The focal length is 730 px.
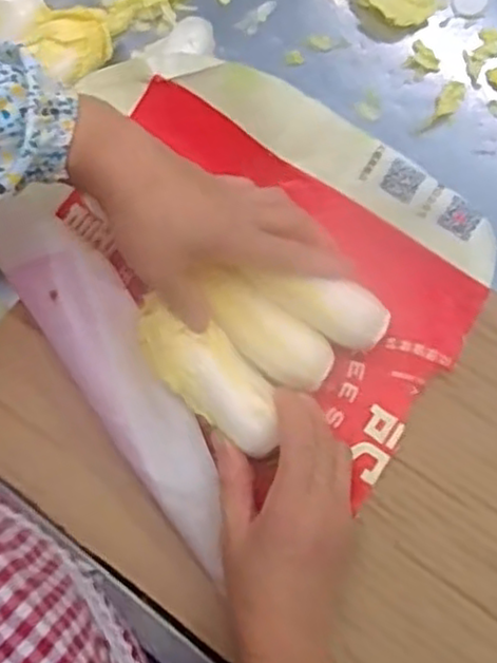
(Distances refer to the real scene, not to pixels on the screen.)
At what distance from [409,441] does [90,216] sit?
255 mm

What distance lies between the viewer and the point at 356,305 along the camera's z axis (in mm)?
440

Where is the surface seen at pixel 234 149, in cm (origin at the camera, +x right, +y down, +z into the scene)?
(-0.9, -12.3, 47.4)

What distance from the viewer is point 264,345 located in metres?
0.438

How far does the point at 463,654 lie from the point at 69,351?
293mm

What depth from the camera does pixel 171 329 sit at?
432mm

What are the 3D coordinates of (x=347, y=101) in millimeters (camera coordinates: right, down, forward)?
(72, -167, 508)

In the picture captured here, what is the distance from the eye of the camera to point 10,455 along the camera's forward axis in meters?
0.456

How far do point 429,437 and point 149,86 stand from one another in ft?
0.951

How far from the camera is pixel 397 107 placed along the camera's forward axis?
512 mm

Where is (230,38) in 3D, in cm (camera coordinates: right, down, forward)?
(-1.3, -21.6, 50.9)

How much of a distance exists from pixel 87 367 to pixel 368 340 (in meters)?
0.170

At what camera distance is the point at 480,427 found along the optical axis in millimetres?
471

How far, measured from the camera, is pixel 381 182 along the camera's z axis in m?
0.474

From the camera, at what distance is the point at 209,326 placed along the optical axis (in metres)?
0.436

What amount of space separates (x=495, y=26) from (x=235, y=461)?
365 millimetres

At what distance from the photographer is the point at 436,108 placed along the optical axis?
20.14 inches
